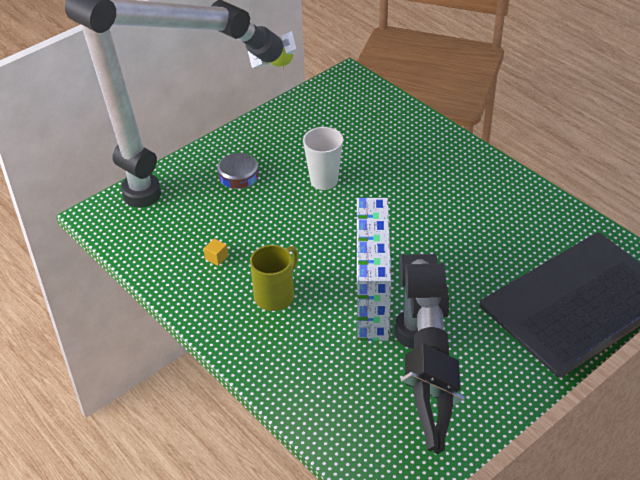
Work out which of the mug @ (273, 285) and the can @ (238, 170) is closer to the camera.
the mug
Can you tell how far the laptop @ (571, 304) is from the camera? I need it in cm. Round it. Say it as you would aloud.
one hundred eighty-five centimetres
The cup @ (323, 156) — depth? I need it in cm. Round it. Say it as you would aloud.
two hundred three centimetres
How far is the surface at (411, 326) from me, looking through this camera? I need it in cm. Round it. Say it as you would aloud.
one hundred seventy-eight centimetres
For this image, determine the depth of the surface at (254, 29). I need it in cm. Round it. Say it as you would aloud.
two hundred twelve centimetres
